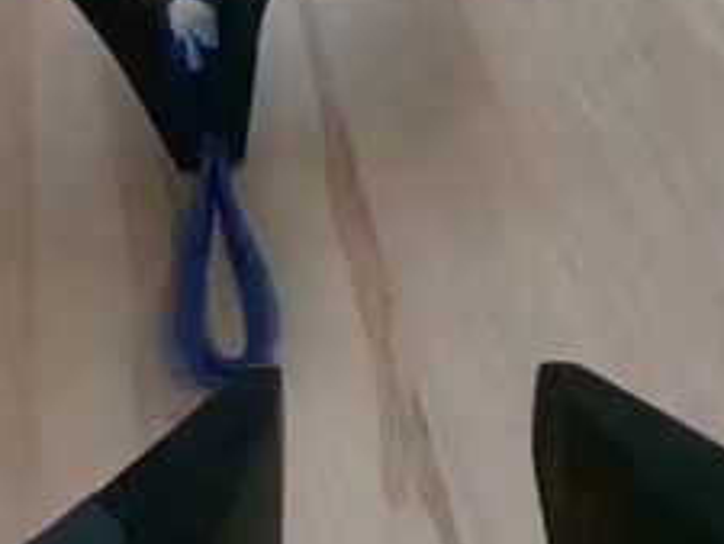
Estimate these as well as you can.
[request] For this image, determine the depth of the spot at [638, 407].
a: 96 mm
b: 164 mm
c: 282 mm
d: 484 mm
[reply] a
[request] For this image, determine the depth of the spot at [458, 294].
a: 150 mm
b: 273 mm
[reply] b
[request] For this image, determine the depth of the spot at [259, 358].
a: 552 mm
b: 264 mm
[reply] b
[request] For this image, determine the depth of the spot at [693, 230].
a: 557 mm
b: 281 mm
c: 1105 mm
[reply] b
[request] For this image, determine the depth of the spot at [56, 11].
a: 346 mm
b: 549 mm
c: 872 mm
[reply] a
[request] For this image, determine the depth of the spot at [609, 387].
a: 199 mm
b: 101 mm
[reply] b
